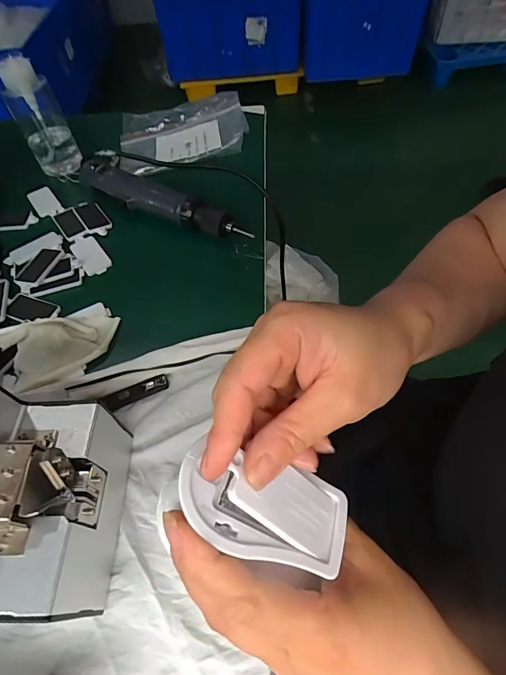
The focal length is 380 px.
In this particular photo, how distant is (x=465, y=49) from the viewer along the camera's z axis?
6.416 feet

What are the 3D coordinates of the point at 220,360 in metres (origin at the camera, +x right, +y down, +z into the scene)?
(-0.031, 0.022, 0.361)

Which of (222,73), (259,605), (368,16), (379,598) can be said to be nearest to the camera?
(259,605)

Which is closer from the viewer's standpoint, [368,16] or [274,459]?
[274,459]

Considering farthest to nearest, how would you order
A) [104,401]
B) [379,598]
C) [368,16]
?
1. [368,16]
2. [104,401]
3. [379,598]

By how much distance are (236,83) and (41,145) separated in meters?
2.019

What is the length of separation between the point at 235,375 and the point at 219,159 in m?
0.467

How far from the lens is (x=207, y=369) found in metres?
0.361

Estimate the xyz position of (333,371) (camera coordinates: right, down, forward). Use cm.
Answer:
(3.8, 1.6, 17.8)

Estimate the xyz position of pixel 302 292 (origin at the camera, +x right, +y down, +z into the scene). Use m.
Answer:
(0.117, -0.107, 0.894)

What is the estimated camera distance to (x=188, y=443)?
0.324 metres

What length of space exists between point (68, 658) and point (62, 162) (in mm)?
604

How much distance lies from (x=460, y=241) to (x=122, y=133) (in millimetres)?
547

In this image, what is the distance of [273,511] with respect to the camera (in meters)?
0.177

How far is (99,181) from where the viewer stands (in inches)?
19.54

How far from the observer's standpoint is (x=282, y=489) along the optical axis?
18.6 centimetres

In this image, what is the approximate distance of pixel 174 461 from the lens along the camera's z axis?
1.050 feet

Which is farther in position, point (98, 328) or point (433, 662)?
point (98, 328)

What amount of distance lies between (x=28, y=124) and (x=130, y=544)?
0.549 meters

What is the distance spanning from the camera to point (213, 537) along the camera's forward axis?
0.559ft

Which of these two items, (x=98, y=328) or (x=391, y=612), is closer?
(x=391, y=612)

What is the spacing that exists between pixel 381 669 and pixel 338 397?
0.121m

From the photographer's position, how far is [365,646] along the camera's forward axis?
0.542 feet
